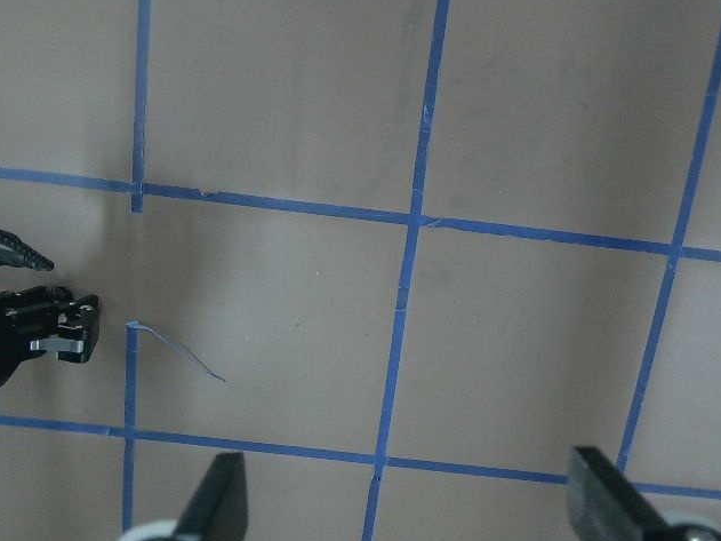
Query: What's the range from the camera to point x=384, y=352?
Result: It's roughly 50.0cm from the lens.
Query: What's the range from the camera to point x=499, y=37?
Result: It's roughly 43.9cm from the lens.
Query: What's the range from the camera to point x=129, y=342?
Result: It's roughly 50.0cm from the lens.
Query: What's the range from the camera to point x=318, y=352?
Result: It's roughly 50.1cm from the lens.
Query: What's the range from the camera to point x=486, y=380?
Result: It's roughly 50.6cm from the lens.
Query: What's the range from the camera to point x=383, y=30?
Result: It's roughly 43.9cm from the lens.
